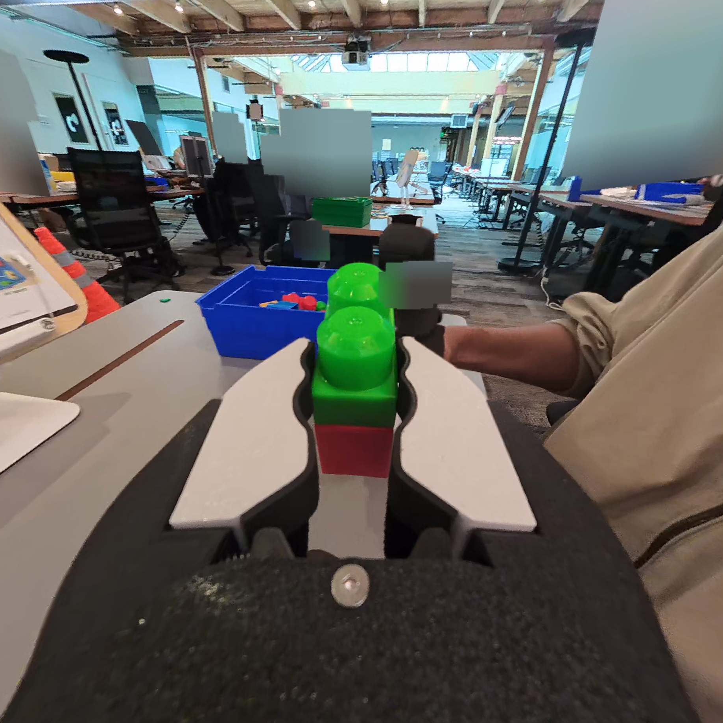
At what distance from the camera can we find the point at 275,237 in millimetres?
2262

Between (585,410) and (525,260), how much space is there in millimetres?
4061

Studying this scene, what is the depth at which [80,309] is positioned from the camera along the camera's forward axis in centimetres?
38.6

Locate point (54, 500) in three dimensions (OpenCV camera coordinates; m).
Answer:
(-0.302, 0.136, 0.304)

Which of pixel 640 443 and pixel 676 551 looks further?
pixel 640 443

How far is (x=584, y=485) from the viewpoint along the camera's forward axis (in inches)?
12.56

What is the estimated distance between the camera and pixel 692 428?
245mm

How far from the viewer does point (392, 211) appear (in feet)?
7.15

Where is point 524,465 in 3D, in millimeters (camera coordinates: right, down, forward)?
(38, 24, 74)

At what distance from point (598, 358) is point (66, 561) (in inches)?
22.98

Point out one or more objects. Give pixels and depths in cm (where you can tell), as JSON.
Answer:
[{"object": "orange cone", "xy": [80, 273]}, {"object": "grey table", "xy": [101, 417], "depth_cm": 40.3}, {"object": "blue bin", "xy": [248, 327], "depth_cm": 49.1}, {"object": "red block", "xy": [353, 449], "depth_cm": 13.0}, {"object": "green two-stud block", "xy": [354, 392], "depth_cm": 11.0}]

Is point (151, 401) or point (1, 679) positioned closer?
point (1, 679)

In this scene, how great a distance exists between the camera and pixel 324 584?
4.9 centimetres

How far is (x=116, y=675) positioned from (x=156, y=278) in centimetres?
340.8

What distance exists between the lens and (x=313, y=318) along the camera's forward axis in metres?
0.47

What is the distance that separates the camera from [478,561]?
0.06m

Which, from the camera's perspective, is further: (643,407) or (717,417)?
(643,407)

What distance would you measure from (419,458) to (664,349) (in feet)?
1.08
